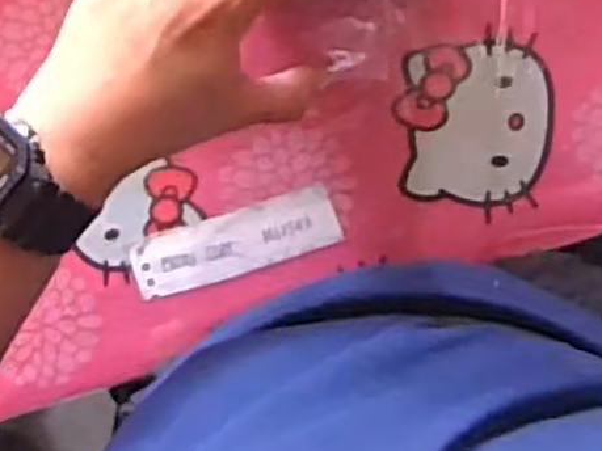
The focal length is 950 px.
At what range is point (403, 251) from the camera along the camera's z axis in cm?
49.7

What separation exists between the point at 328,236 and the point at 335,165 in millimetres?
36

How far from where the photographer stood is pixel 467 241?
19.53 inches

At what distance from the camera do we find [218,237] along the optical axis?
49.1 centimetres

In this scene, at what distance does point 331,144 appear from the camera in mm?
490

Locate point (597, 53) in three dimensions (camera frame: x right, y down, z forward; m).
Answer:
(0.141, -0.085, 0.487)

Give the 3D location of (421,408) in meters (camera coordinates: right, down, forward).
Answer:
(0.034, 0.054, 0.299)

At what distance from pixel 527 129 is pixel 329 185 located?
9.9 cm

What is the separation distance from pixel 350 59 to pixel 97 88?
0.177 meters

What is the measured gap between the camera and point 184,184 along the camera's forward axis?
489mm

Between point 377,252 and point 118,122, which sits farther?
point 377,252

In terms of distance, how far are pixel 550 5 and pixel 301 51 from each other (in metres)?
0.121

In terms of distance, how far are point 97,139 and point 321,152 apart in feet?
0.565

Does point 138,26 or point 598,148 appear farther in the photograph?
point 598,148

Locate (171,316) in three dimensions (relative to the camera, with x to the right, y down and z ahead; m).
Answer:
(-0.068, 0.048, 0.497)

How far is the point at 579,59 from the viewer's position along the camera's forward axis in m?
0.487

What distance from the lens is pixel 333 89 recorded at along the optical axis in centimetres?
48.6

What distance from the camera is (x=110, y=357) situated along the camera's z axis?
49.5cm

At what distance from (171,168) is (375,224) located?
10.7 centimetres

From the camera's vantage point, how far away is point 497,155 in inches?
19.33

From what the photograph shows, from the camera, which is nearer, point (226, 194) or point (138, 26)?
point (138, 26)
